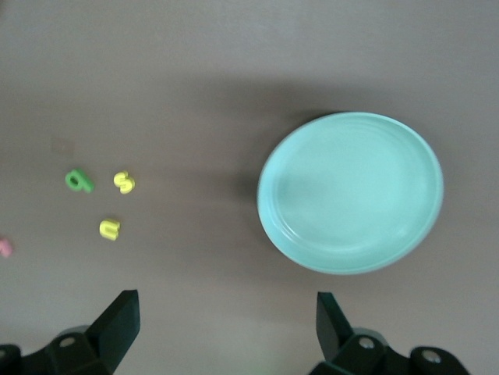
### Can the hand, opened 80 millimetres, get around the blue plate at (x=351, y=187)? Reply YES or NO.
NO

